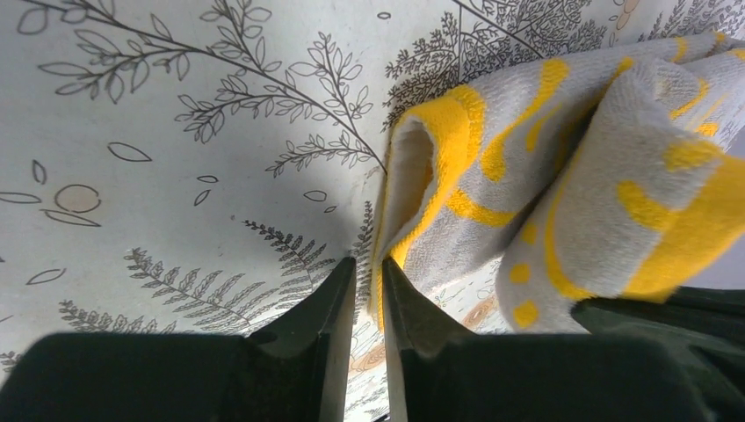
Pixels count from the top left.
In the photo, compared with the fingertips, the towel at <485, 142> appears higher.
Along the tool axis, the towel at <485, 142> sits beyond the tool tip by 0.8 inches.
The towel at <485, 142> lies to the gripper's right.
